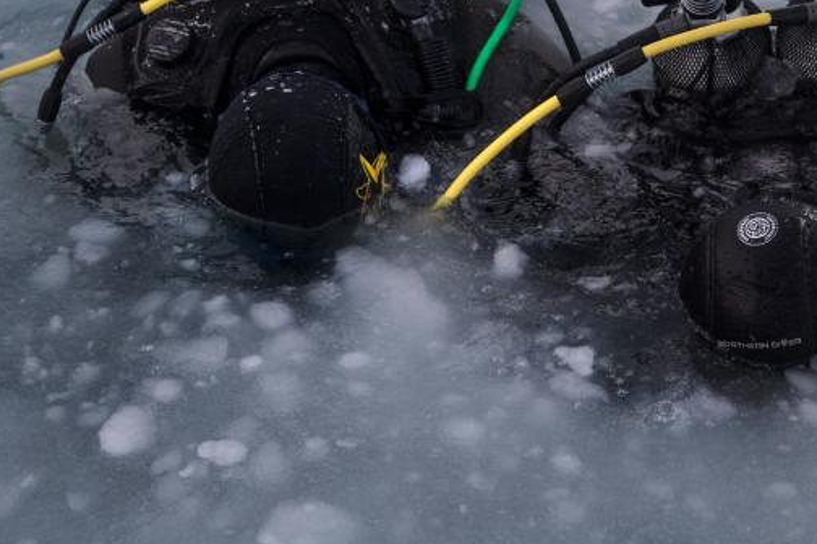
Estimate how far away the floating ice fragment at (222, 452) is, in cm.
243.9
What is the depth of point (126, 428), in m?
2.486
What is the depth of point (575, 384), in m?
2.594
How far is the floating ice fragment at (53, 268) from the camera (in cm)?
293.6
